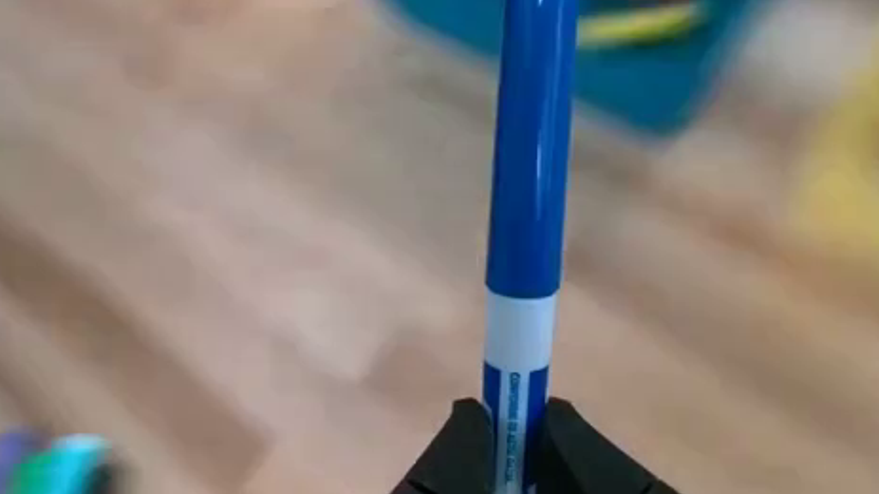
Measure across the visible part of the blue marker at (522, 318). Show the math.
Actual size ~ 1.0 cm
Edges: (487, 316), (554, 320)
Size in the image = sqrt((554 - 487)**2 + (320 - 316)**2) = 67 px
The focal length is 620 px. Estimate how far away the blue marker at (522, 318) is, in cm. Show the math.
Depth = focal length * actual size / size in the image = 620 * 1.0 / 67 = 9.3 cm
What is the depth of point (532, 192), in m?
0.090
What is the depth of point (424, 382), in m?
0.275
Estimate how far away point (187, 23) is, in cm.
35.5
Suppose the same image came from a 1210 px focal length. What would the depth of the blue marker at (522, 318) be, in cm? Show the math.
Depth = focal length * actual size / size in the image = 1210 * 1.0 / 67 = 18.1 cm
